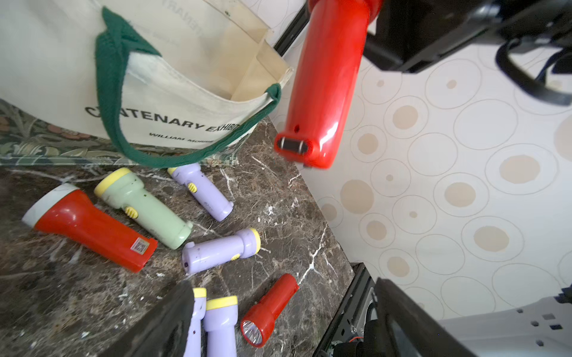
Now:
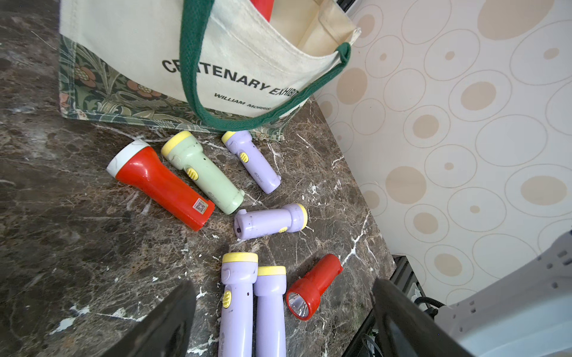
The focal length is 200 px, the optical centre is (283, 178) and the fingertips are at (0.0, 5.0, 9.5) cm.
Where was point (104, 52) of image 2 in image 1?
[16, 100]
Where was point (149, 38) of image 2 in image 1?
[66, 88]
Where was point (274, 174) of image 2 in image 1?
[225, 201]
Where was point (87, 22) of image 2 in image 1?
out of view
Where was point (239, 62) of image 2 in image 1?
[167, 108]
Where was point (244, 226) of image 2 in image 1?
[191, 260]
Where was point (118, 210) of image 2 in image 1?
[38, 263]
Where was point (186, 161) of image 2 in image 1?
[124, 200]
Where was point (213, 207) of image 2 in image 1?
[156, 245]
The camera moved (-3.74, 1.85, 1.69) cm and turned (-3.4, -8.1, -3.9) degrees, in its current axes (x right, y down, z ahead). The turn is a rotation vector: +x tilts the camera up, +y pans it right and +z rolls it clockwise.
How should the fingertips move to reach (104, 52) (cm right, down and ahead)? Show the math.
Same point in image 1: (16, 100)
Lens distortion: small, but non-square pixels can throw off triangulation
Depth by eye ≈ 18.7 cm
Right of the camera ≈ -16.7 cm
Down from the camera ≈ -11.1 cm
Offset = (right, down, depth) - fingertips = (-16.7, -11.1, 18.7) - (0.0, 5.0, 9.5) = (-16.7, -16.1, 9.2) cm
Would the fingertips close on that exact spot? no
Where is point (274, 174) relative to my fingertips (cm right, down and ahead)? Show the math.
Same point in image 1: (225, 201)
Lens distortion: small
Without the rotation = (225, 201) rotated by (3.4, 8.1, 3.9) degrees = (254, 186)
Parallax in x = 254 - 274 = -20 px
Pixels from centre = 254 - 283 = -29 px
Depth = (focal length × move right - pixels from centre × move ahead) / parallax = (200 × (-3.74) - (-29) × 1.69) / (-20) = (-748 - (-49.01)) / (-20) = -698.99 / (-20) = 34.9 cm
Right of the camera = (x - centre x) × depth / focal length = (274 - 283) × 34.9 / 200 = -1.6 cm
Down from the camera = (y - centre y) × depth / focal length = (174 - 178) × 34.9 / 200 = -0.7 cm
Offset = (right, down, depth) - fingertips = (-1.6, -0.7, 34.9) - (0.0, 5.0, 9.5) = (-1.6, -5.7, 25.4) cm
Would the fingertips close on that exact spot? no
